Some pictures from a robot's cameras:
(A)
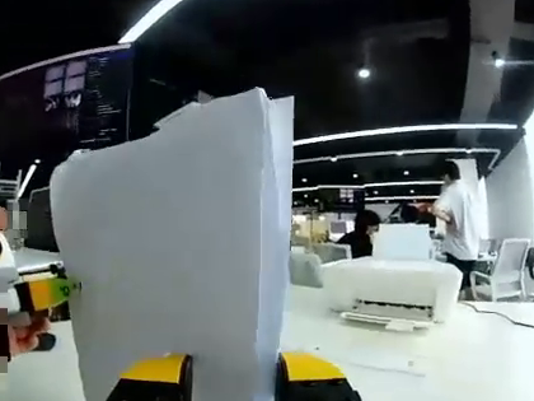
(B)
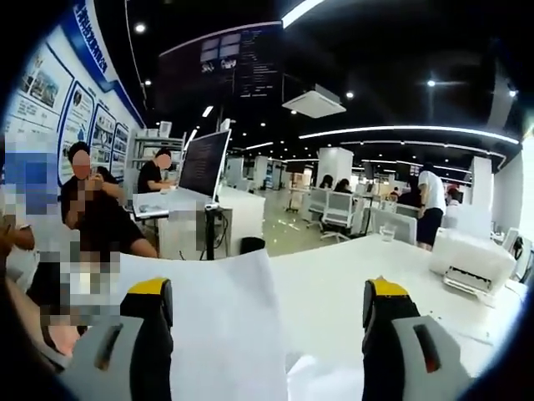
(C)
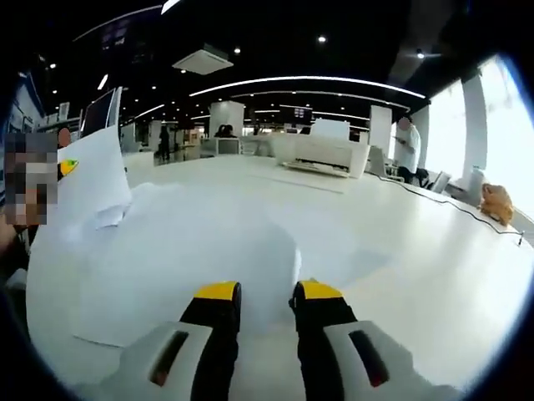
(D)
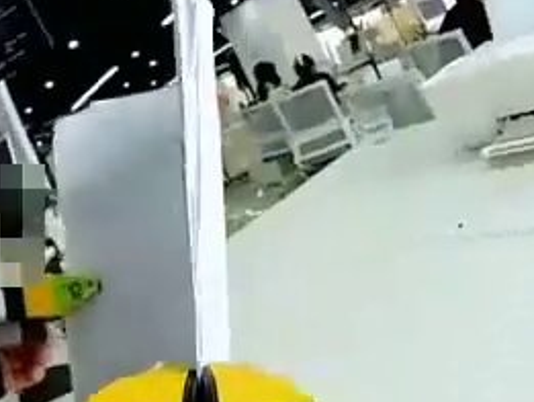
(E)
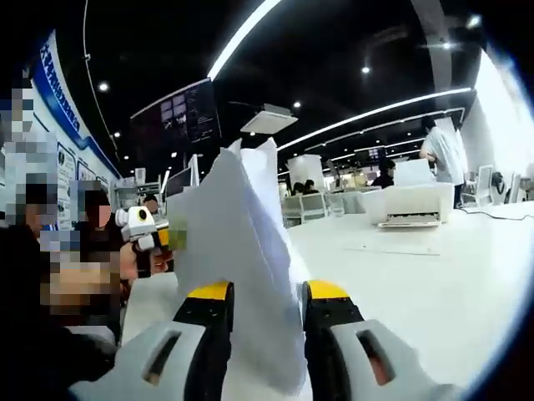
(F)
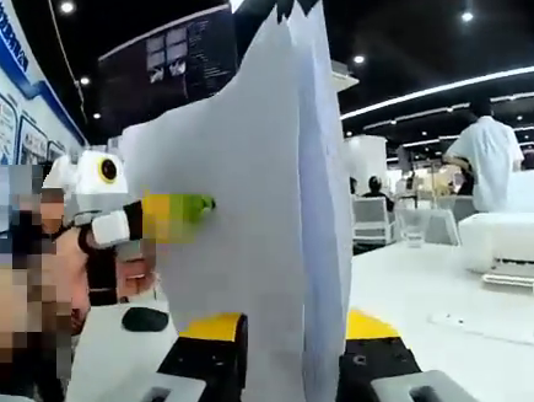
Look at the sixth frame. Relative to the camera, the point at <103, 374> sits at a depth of 25.2cm.
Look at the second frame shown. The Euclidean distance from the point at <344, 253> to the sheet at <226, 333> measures 58.0cm.
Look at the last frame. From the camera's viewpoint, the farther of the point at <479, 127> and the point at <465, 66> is the point at <465, 66>.
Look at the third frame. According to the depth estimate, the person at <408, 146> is 185.1cm from the camera.
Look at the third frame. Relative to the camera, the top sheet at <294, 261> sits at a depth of 15.6cm.
